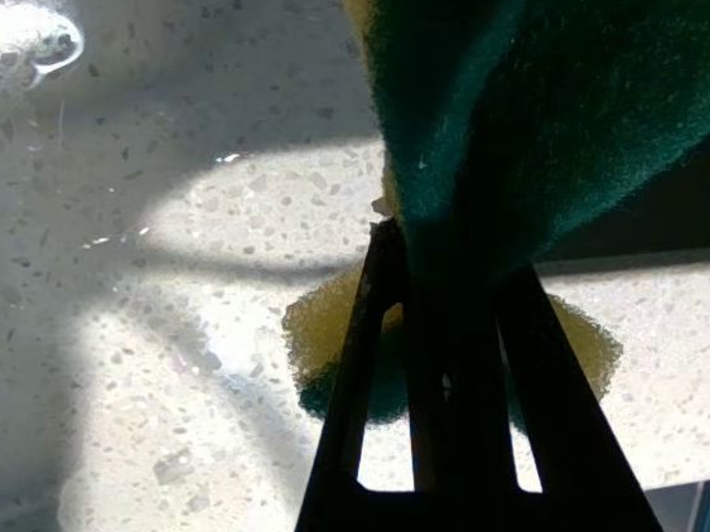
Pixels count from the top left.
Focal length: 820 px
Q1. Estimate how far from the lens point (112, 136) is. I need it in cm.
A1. 21.8

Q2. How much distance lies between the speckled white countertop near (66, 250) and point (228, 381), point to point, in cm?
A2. 6.4

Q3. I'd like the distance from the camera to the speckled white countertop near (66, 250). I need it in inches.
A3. 9.0

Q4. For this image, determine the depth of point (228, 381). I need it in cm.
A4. 25.6

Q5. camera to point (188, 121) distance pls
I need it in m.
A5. 0.221

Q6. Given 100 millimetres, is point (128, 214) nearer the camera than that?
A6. no

